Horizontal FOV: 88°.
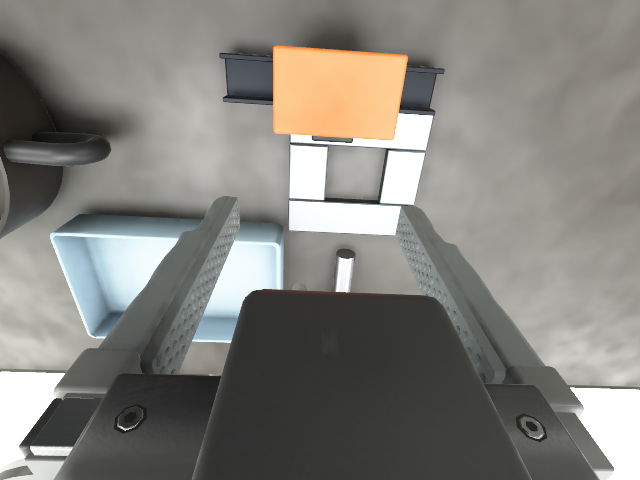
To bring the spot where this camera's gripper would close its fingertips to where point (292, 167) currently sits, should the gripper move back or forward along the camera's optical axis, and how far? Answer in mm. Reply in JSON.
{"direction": "forward", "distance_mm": 148}

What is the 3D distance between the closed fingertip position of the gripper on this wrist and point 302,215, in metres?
0.17

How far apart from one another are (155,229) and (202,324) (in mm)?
139

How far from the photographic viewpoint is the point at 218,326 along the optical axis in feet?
1.32

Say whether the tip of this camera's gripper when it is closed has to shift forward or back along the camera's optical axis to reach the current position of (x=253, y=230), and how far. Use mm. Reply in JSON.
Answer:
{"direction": "forward", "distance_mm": 170}

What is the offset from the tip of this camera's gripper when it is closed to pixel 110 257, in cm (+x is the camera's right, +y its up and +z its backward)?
(-23.8, -3.2, -20.5)

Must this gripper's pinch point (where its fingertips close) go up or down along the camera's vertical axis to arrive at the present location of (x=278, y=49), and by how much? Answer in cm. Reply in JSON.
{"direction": "up", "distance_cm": 9.8}

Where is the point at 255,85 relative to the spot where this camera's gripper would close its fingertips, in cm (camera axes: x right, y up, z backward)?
(-5.5, 12.1, -11.4)

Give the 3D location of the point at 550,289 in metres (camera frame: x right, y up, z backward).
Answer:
(0.288, -0.062, -0.411)

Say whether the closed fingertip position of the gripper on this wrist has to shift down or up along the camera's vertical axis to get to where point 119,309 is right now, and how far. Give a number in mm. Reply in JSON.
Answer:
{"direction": "down", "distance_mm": 99}

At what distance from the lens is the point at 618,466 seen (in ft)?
7.50

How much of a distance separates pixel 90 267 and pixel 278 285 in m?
0.22

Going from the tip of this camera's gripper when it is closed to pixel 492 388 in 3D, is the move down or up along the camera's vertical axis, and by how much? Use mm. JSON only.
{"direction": "down", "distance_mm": 41}

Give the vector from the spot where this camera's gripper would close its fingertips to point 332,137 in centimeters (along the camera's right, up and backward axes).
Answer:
(0.9, 6.0, -6.3)

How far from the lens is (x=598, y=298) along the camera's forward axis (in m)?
0.42

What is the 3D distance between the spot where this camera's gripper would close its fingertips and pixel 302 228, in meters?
0.18

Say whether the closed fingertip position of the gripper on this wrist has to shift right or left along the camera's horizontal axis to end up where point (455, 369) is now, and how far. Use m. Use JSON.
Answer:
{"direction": "right", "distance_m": 0.016}

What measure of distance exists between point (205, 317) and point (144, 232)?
0.471ft

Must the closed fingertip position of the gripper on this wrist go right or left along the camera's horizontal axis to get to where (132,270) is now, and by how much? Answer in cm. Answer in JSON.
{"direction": "left", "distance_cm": 21.8}

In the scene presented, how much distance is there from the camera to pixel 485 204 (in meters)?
0.35
